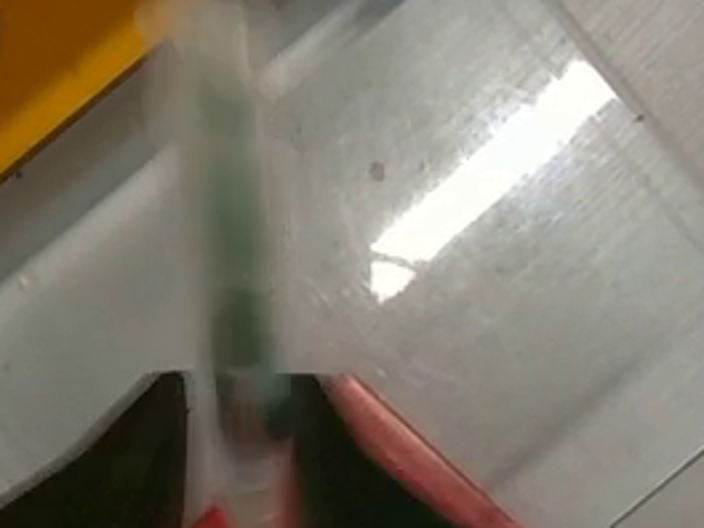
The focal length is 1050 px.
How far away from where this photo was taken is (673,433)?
1.017 feet

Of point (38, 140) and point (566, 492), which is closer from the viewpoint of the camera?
point (38, 140)

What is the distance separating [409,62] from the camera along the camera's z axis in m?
0.309

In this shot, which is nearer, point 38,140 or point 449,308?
point 38,140

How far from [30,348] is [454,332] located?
125 millimetres

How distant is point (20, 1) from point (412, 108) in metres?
0.125

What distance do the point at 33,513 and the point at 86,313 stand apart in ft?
0.721

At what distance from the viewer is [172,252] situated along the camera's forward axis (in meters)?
0.305

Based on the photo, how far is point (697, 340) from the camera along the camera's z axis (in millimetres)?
311

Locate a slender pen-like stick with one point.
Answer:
[225, 241]

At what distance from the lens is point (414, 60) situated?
0.309 m

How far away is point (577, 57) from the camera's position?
31.1cm

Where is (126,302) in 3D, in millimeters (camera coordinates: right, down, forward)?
(-67, 11, 305)

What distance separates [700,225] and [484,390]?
0.079 m

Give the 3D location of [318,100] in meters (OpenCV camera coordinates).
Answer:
(-0.010, -0.048, 0.308)

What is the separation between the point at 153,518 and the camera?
0.106m

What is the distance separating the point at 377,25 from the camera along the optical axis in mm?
309

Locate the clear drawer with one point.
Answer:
[620,241]

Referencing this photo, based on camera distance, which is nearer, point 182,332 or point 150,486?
point 150,486
